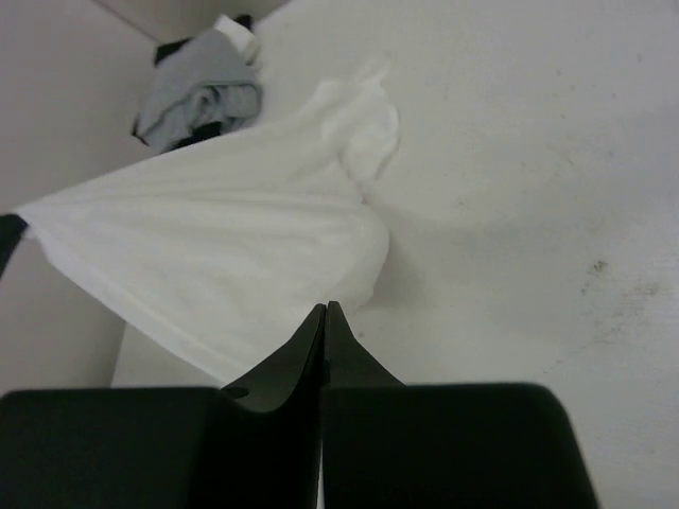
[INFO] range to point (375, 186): 42.0 centimeters.
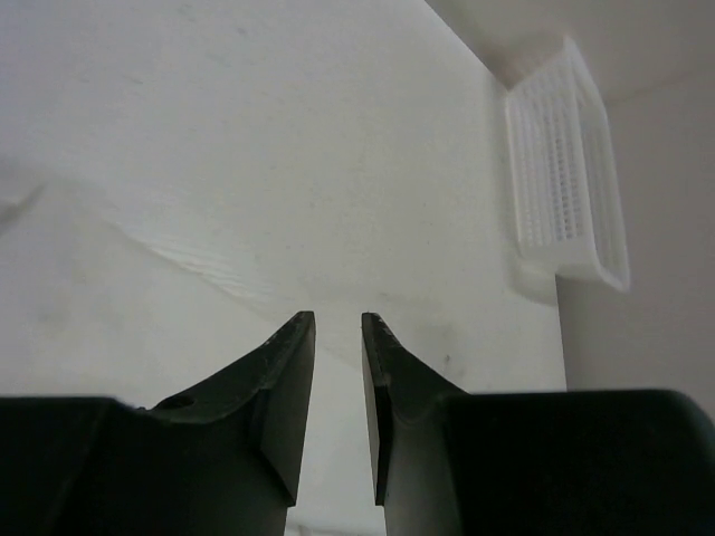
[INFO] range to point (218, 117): 27.7 centimeters.
